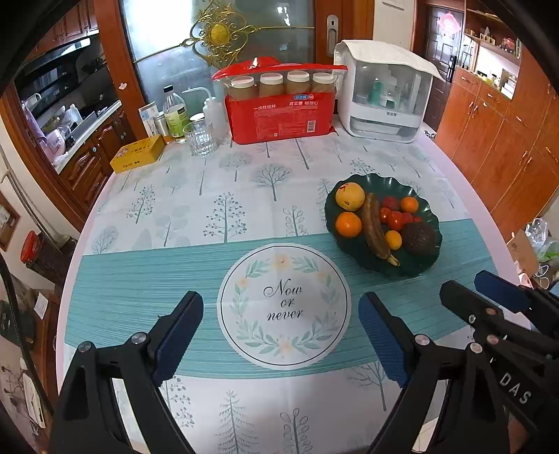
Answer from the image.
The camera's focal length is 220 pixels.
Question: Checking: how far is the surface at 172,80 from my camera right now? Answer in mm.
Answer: 514 millimetres

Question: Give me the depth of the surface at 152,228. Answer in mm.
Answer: 404 millimetres

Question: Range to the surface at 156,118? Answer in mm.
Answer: 531 millimetres

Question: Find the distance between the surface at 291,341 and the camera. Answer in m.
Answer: 0.278 metres

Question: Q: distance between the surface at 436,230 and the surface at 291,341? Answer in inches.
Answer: 13.2 inches

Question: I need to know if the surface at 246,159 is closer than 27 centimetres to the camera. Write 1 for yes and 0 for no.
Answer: 0

